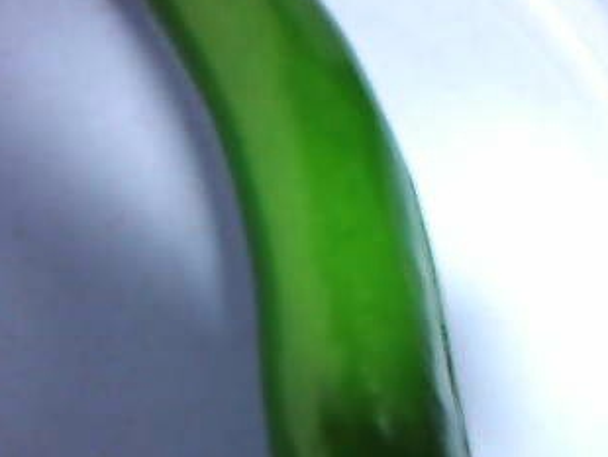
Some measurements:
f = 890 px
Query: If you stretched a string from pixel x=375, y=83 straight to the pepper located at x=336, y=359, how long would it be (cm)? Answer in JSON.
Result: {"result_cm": 11}
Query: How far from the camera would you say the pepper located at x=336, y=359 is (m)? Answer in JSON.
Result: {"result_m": 0.11}
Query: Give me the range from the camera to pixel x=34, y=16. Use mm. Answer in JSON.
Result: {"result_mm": 190}
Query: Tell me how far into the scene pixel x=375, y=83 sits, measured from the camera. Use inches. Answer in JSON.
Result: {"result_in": 8}
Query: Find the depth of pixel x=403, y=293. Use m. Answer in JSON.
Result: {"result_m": 0.12}
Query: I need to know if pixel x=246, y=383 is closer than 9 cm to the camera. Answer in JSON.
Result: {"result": false}
